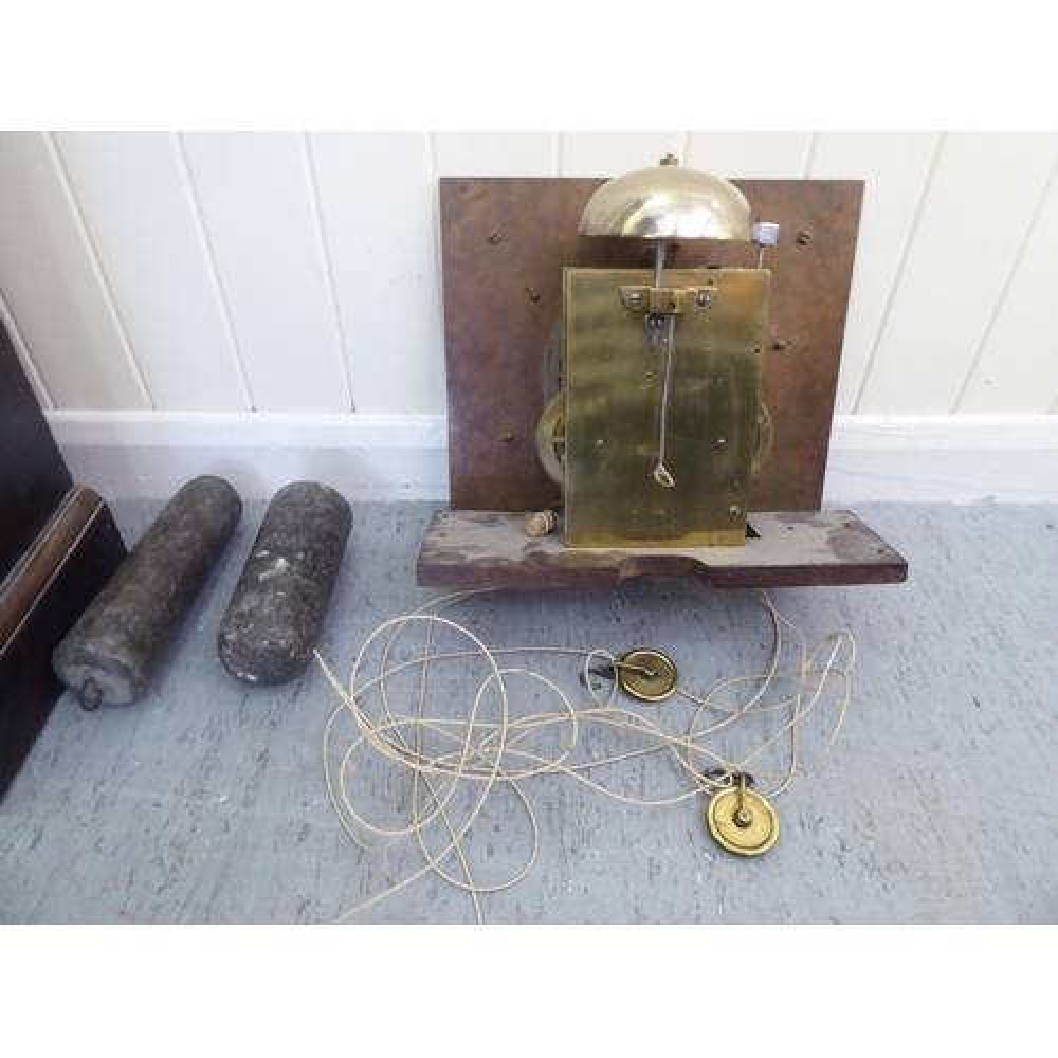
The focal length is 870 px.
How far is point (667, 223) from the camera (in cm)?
52.9
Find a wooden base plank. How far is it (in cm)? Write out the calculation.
Position in the image: (591, 570)
Endpoints: (422, 557), (900, 557)
Span in pixels = 900 − 422 = 478 px
Real span ≈ 34.5 cm
Depth = focal length × real span / span in pixels = 870 × 34.5 / 478 = 62.8 cm
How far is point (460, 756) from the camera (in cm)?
58.0
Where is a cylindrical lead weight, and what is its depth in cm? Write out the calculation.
Position in the image: (149, 595)
Endpoints: (81, 701), (225, 481)
Span in pixels = √((225 − 81)² + (701 − 481)²) = 263 px
Real span ≈ 19.3 cm
Depth = focal length × real span / span in pixels = 870 × 19.3 / 263 = 63.8 cm
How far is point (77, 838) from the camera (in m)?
0.541
